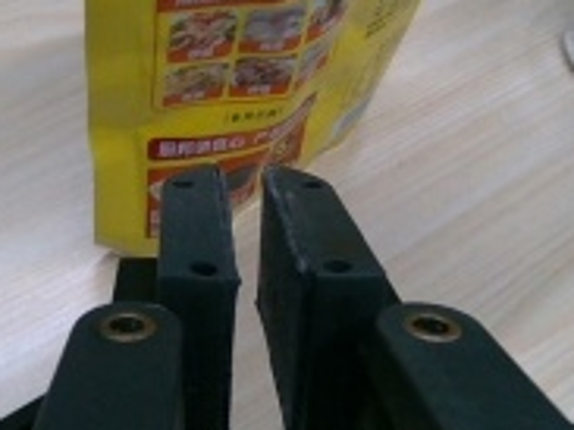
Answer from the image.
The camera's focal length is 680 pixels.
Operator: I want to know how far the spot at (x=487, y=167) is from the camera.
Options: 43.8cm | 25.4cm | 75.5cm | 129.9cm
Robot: 25.4cm
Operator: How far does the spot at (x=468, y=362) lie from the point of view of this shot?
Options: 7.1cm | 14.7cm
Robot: 7.1cm
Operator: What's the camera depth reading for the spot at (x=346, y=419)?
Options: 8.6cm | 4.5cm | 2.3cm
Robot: 8.6cm
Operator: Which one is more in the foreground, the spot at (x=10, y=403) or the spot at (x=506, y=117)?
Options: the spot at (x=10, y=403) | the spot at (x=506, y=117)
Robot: the spot at (x=10, y=403)
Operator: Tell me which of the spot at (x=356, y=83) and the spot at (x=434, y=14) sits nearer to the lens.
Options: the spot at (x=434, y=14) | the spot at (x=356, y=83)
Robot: the spot at (x=356, y=83)
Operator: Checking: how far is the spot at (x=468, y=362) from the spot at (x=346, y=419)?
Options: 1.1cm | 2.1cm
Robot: 2.1cm
